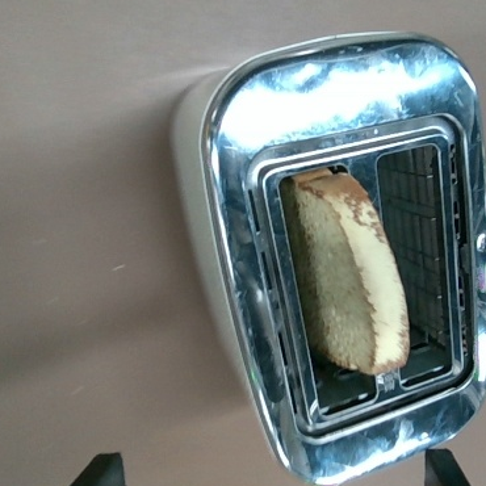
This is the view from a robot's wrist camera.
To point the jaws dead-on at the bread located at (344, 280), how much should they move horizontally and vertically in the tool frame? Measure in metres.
right 0.028m and up 0.049m
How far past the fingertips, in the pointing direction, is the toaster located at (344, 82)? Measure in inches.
3.5in
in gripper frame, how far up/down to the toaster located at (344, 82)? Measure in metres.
up 0.140m
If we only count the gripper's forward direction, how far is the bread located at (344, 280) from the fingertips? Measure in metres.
0.077m
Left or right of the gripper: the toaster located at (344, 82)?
right
